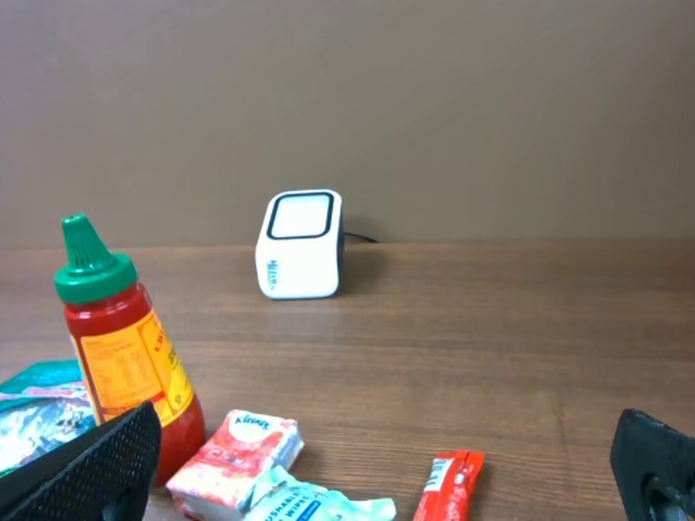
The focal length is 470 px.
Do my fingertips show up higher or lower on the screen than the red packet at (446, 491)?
higher

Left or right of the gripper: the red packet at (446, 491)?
right

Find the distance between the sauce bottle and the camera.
26.6 centimeters

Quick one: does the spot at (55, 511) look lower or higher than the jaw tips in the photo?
lower

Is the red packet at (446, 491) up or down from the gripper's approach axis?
down

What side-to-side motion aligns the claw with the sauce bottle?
14.8 centimeters left

